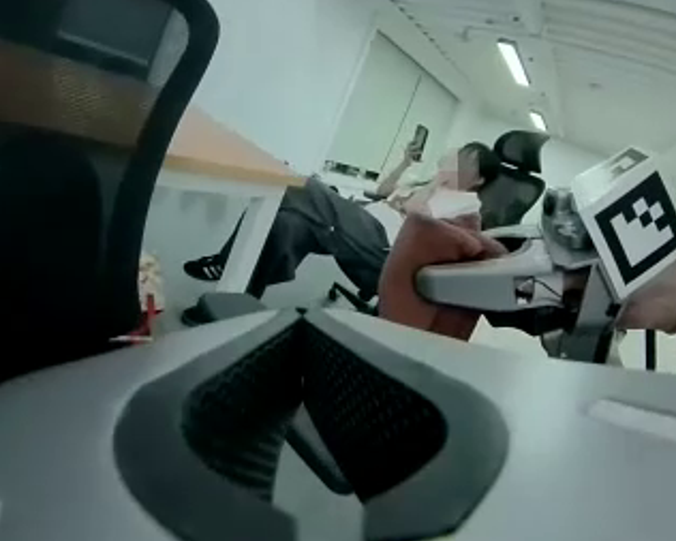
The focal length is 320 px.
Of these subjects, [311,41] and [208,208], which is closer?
[208,208]

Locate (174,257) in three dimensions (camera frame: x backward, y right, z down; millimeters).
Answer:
(-1472, -780, -28)

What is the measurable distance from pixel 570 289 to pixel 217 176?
1.733 feet

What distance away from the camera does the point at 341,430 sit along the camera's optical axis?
10.6cm

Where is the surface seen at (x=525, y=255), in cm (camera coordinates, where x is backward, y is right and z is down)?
(-22.4, 13.4, -0.4)

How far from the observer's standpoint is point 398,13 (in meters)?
3.176

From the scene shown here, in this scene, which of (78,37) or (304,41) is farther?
(304,41)

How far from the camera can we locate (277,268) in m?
1.138

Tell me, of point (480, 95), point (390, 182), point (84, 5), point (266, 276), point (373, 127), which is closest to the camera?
point (84, 5)

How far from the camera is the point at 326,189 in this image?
1.131m

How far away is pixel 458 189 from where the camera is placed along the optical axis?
1.351 m

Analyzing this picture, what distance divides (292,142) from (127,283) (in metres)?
3.258

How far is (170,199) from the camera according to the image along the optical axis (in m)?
1.914

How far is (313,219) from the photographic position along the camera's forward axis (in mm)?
1116

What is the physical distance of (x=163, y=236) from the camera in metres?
1.564

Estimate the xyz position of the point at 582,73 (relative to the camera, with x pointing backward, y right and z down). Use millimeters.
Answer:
(-2791, 2891, -1961)

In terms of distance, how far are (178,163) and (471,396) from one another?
0.517m

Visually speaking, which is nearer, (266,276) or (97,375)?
(97,375)

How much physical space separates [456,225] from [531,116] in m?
5.841

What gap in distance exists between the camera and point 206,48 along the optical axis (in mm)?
350

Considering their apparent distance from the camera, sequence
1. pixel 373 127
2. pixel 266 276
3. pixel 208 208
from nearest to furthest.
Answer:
1. pixel 266 276
2. pixel 208 208
3. pixel 373 127

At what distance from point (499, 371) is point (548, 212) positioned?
214mm

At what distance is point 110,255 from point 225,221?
1.779m
